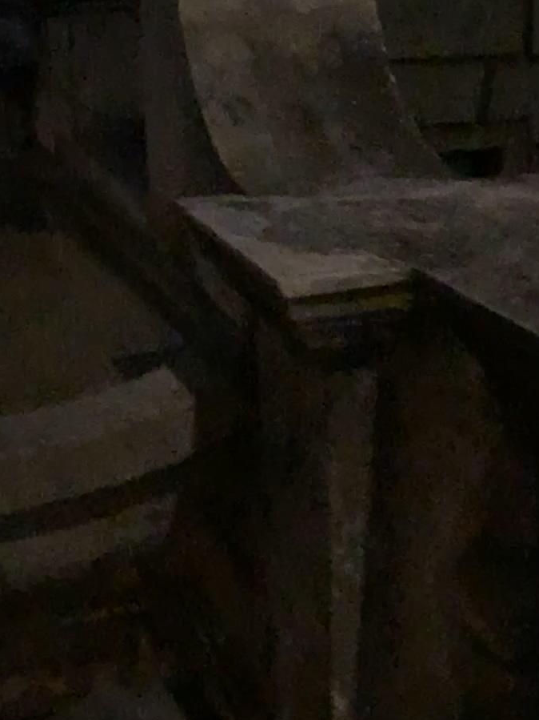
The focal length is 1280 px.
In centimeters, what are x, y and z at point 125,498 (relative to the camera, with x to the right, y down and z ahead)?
(-21, 20, 189)

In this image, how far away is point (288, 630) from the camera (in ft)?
6.35

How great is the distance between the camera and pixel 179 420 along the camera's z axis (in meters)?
1.89

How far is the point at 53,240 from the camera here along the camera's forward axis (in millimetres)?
4028

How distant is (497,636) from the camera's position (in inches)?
72.0

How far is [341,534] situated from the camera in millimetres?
1793

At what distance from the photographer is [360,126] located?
2.28 m

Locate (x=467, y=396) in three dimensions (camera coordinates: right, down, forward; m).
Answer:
(0.27, 0.05, 1.73)

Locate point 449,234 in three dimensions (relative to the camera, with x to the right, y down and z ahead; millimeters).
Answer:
(240, -167, 1696)

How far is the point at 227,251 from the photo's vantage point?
1.78 metres

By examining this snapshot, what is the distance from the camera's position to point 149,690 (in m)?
2.58

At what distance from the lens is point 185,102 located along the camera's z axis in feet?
8.05
